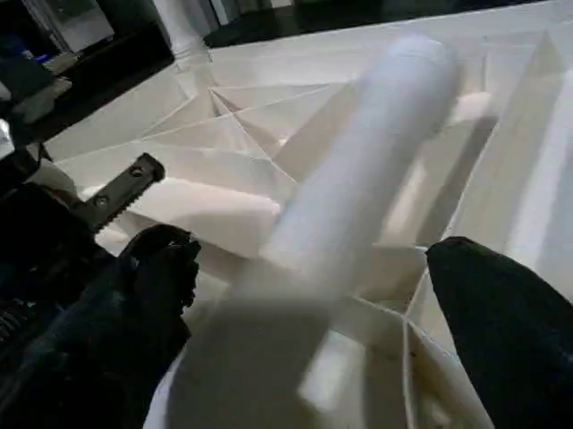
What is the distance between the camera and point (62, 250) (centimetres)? 16.0
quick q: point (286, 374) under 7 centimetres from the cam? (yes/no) no
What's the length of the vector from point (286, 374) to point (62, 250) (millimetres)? 116
